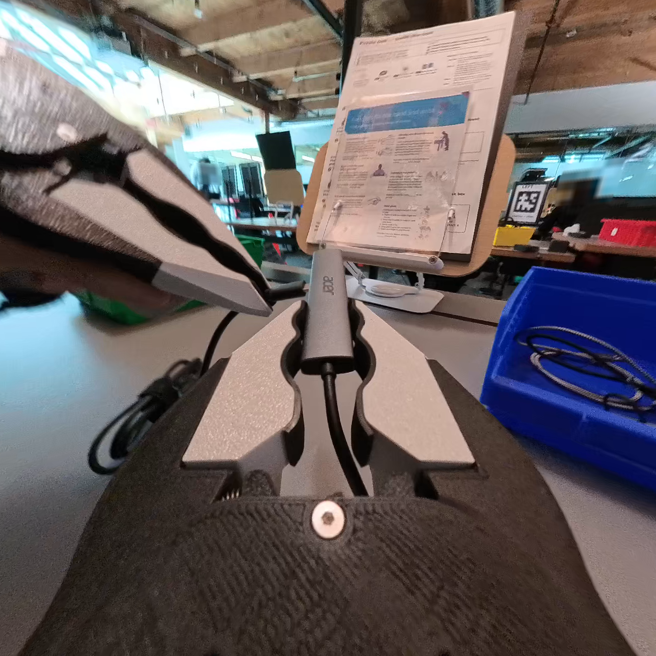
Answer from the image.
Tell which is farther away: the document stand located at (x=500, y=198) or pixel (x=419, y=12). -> Pixel (x=419, y=12).
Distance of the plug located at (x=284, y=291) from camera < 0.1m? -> No.
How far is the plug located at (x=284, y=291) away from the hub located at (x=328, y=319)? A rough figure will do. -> 0.05m.
